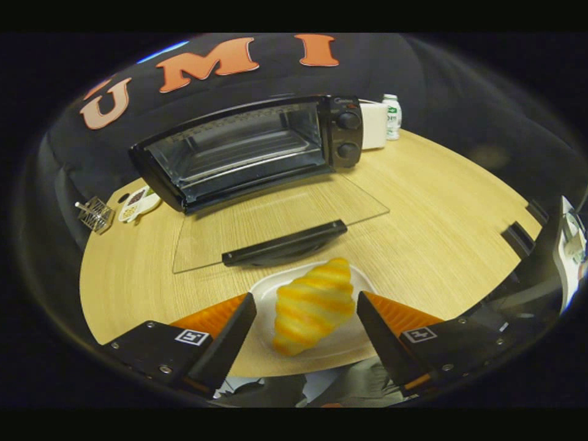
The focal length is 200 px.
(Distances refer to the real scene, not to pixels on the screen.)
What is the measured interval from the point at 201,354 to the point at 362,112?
0.499 m

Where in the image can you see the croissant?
(313, 305)

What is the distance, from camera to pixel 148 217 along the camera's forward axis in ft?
1.306

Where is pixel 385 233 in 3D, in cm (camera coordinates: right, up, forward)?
(13.2, -2.0, 26.9)

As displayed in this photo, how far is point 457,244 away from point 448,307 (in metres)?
0.124

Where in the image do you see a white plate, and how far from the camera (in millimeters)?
(358, 279), 214 millimeters

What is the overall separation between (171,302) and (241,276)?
11.8 cm

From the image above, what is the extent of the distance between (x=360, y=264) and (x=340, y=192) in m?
0.165

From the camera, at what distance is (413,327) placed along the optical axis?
0.079 meters

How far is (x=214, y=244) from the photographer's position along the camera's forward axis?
0.296 metres

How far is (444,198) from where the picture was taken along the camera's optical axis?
0.319 meters

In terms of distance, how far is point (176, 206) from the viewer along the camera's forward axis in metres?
0.317

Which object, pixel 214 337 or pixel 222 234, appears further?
pixel 222 234

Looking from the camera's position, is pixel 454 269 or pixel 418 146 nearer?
pixel 454 269

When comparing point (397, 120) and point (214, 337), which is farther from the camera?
point (397, 120)

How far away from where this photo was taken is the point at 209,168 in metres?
0.335

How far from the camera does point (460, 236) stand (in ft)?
0.819

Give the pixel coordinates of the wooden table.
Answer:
(435, 227)

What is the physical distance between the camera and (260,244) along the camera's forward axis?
8.63 inches

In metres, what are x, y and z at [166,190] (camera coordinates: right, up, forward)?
(-0.216, 0.059, 0.286)
